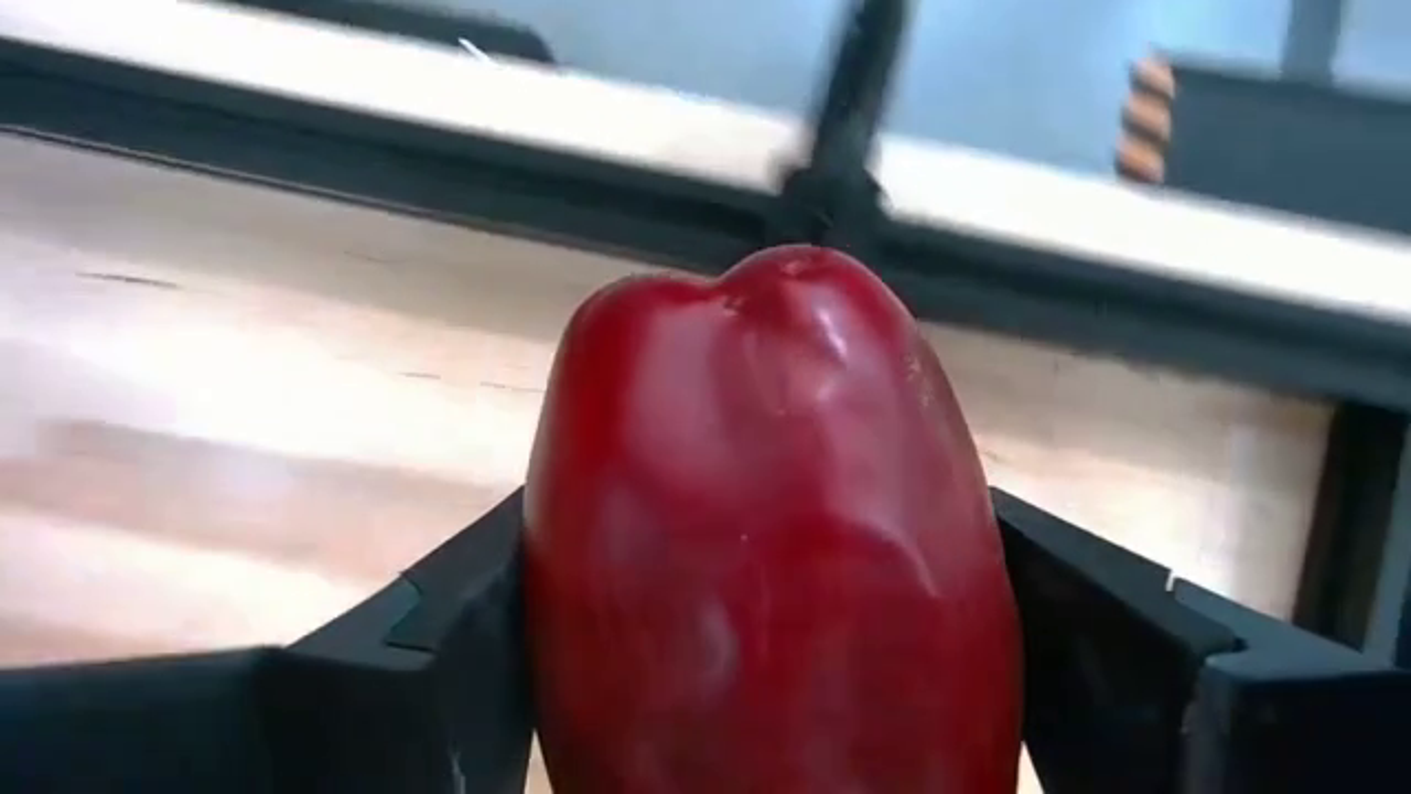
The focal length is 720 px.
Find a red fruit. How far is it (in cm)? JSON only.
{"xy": [777, 620], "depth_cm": 7.1}
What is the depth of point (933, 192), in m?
0.182
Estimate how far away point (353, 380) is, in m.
0.187
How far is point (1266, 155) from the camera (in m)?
0.193
